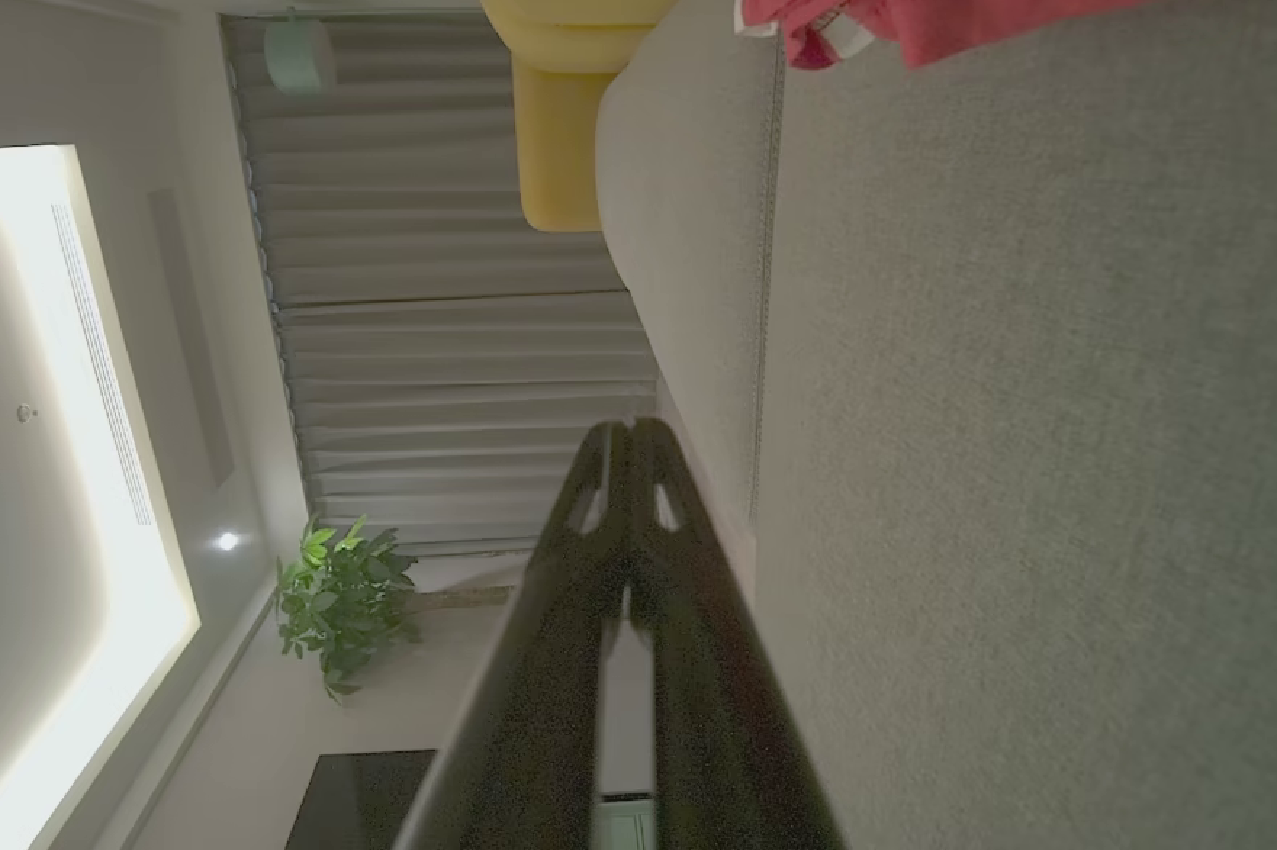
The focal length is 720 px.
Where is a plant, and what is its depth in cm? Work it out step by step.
Pixel: (340, 605)
Edge pixels: (301, 547), (383, 647)
Size in pixels = sqrt((383 - 301)**2 + (647 - 547)**2) = 129 px
Real size ~ 62.8 cm
Distance = focal length * real size / size in pixels = 720 * 62.8 / 129 = 350.5 cm
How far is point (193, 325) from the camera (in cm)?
346.1
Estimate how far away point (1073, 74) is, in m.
0.152
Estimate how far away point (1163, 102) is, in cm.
13.1
